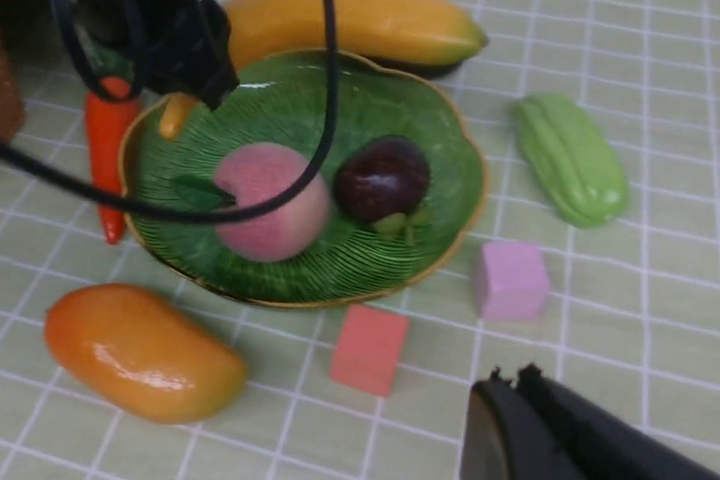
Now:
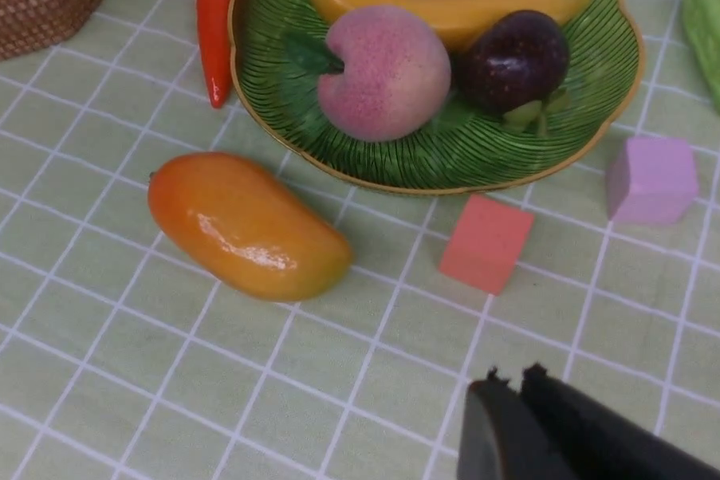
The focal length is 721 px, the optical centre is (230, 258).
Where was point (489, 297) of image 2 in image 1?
[379, 399]
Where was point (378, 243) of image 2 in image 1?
[273, 358]
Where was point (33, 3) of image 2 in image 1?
out of view
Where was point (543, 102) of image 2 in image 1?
[406, 214]
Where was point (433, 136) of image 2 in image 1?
[315, 256]
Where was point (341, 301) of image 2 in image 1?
[242, 419]
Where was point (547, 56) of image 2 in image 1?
[406, 173]
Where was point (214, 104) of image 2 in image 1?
[110, 240]
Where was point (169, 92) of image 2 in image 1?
[65, 232]
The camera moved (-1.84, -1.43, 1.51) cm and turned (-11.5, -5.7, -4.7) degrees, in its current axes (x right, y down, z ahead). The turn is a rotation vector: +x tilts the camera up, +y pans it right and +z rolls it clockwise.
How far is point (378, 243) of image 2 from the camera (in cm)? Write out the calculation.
Match in image 1: (273, 358)
Lens distortion: small
Without the rotation = (273, 358) rotated by (11.5, 5.7, 4.7) degrees = (343, 219)
Parallax in x = 343 − 378 = -35 px
Pixels from centre = 343 − 230 = 113 px
Depth = (focal length × move right − pixels from centre × move ahead) / parallax = (721 × (-1.84) − 113 × 1.51) / (-35) = (-1326.64 − 170.63) / (-35) = -1497.27 / (-35) = 42.8 cm
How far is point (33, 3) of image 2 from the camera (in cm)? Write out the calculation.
Match in image 1: out of view, so can't triangulate
Estimated depth ≈ 48.7 cm
